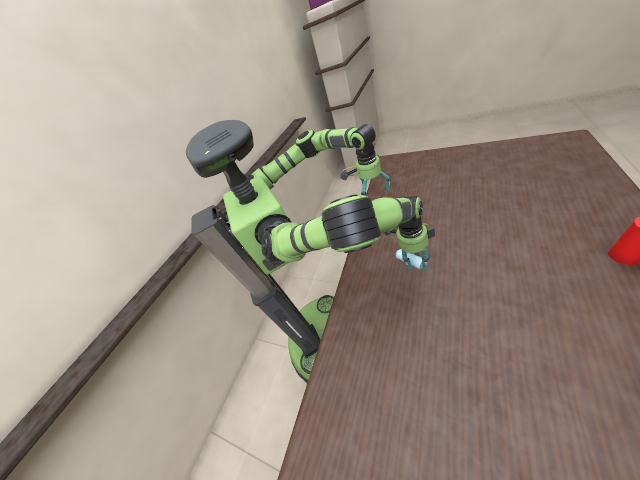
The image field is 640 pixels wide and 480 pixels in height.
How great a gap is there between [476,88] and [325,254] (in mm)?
2931

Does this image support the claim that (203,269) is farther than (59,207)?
Yes

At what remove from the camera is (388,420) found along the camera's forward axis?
57.9 cm

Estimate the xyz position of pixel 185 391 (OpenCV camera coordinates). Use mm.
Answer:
(-769, 867, 1299)

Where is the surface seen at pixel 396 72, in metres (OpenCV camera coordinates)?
(1.025, -2.244, 3.042)

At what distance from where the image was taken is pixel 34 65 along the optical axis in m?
0.776

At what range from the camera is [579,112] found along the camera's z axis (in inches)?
98.71

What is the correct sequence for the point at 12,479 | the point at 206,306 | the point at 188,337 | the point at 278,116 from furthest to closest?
the point at 278,116 > the point at 206,306 > the point at 188,337 > the point at 12,479

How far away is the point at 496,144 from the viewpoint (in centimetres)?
120.8

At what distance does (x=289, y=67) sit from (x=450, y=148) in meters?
1.717

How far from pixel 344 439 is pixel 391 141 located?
3572 millimetres

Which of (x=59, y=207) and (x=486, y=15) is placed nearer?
(x=59, y=207)

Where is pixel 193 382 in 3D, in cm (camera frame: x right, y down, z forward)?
(-74.8, 84.2, 134.2)

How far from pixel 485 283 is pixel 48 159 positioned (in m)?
1.568

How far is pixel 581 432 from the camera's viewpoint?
47.2 cm

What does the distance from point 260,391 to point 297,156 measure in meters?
1.529

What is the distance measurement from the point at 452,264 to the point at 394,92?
10.797ft

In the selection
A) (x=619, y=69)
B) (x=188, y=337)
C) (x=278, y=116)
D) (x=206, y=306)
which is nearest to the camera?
(x=188, y=337)

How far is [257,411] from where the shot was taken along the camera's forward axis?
146.0 centimetres

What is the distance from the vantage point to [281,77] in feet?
6.648

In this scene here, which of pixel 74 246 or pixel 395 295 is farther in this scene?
pixel 74 246

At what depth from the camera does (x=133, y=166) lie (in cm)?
104.2

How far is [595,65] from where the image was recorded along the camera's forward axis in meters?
2.456
